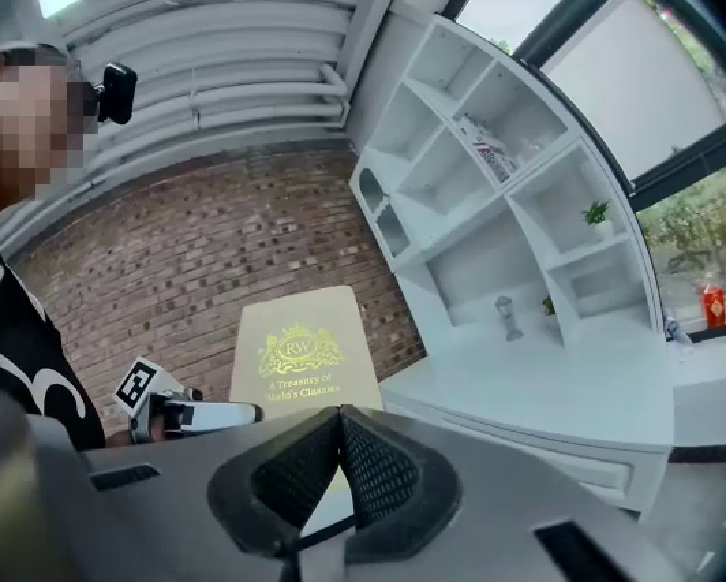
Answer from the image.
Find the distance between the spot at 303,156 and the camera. Roughly 1357 millimetres from the viewpoint.
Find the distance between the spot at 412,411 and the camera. Roughly 685 millimetres from the viewpoint.
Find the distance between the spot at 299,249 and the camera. Roughly 1130 millimetres from the viewpoint.
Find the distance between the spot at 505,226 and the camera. Roughly 832 millimetres from the viewpoint.
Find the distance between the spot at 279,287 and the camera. Roughly 1025 millimetres from the viewpoint.
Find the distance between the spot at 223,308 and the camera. Roughly 886 millimetres from the viewpoint.
